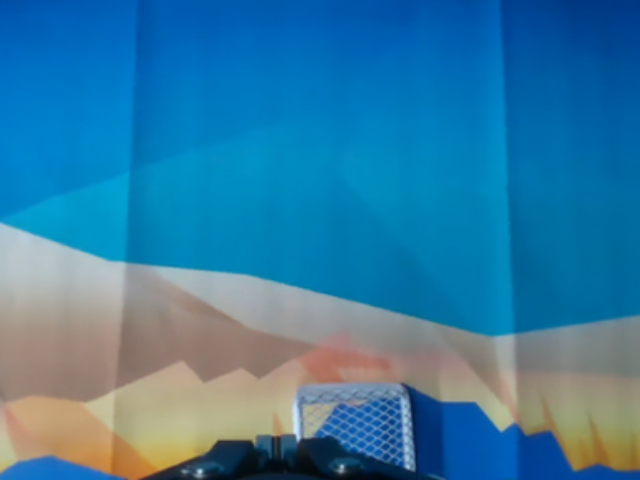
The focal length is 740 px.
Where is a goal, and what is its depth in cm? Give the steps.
Position in the image: (354, 421)
Edge pixels: (295, 426), (411, 426)
Size in pixels = 411 − 295 = 116 px
True size ≈ 6.3 cm
Depth = focal length × true size ÷ size in pixels = 740 × 6.3 ÷ 116 = 40.2 cm
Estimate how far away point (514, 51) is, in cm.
42.8
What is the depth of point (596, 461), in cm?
39.9
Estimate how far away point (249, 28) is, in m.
0.431
